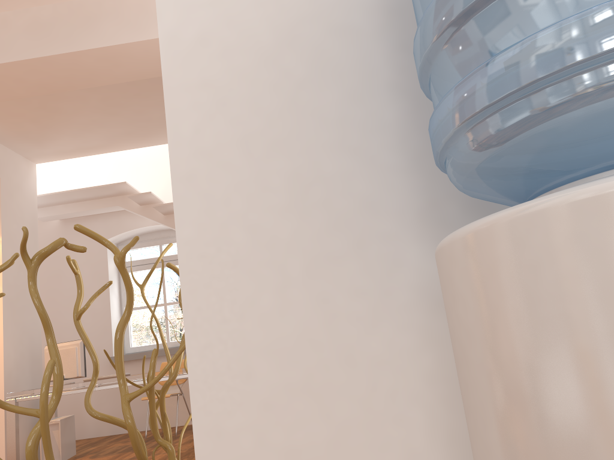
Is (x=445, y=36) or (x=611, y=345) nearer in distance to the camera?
(x=611, y=345)

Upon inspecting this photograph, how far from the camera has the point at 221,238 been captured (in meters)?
0.81

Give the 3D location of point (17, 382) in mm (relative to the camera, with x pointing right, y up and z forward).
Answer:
(-2992, -1575, 5487)

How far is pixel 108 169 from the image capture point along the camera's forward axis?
7.73m

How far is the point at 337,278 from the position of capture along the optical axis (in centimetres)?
79

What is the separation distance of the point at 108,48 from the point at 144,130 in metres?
2.34

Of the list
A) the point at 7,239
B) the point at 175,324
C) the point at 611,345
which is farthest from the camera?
the point at 175,324

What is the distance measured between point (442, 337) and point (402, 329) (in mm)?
58

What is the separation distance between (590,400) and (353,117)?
57cm

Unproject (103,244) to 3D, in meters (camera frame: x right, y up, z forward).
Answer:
(-0.42, -0.03, 1.09)

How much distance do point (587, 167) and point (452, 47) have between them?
0.17 metres

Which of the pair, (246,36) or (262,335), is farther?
(246,36)

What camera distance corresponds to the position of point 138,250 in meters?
9.63

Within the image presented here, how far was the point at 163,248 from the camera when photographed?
961 cm

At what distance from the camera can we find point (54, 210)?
6.94m

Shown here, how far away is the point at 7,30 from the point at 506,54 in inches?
165

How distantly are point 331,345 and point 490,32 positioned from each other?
47 centimetres

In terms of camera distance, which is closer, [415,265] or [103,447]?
[415,265]

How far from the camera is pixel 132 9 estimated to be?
3.71m

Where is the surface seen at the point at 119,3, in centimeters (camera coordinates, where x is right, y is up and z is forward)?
(-132, 159, 373)

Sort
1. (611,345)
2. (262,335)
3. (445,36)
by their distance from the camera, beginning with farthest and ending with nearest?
(262,335)
(445,36)
(611,345)

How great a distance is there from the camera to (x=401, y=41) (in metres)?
0.86

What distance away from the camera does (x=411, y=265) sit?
0.79 m
